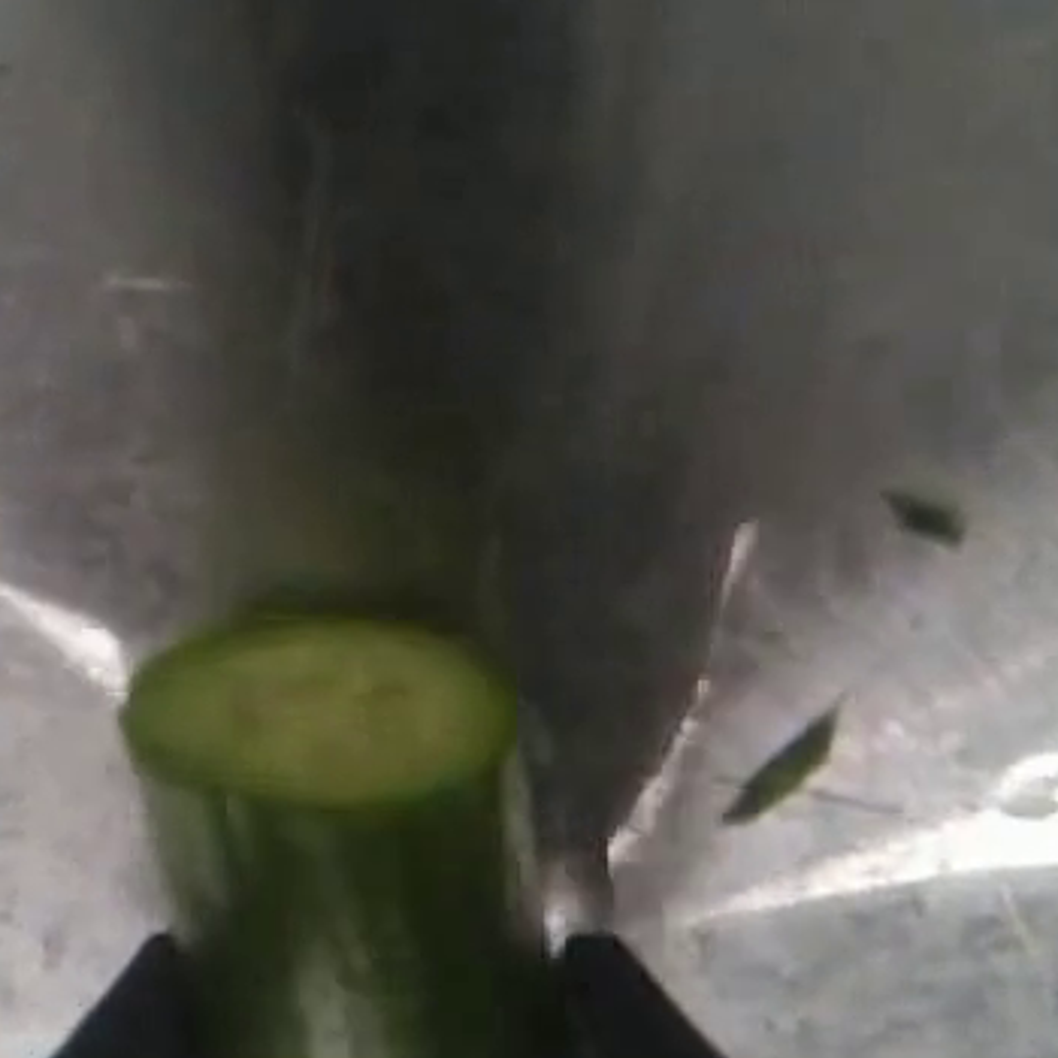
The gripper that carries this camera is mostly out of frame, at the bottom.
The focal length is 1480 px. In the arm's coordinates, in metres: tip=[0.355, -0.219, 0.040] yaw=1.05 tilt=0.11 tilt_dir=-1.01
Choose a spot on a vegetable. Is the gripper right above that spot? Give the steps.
Vegetable: at (327, 869)
Where the gripper would land: (387, 1044)
Gap right in the image ~ -0.004 m
Gap up in the image ~ 0.028 m
Image right, in the arm's axes = (cos(yaw), sin(yaw)) = (cos(1.05), sin(1.05)) = (0.498, 0.867)
Image up, in the arm's axes = (-sin(yaw), cos(yaw)) = (-0.867, 0.498)
Move = gap right * image right + gap up * image up = -0.004 * (0.498, 0.867) + 0.028 * (-0.867, 0.498) = (-0.026, 0.010) m
New position = tip + move = (0.355, -0.219) + (-0.026, 0.010) = (0.329, -0.209) m
Distance to move = sqrt((-0.026)**2 + 0.010**2) = 0.028 m
Lined up (within 0.02 m)? 0.028 >= 0.02, so no
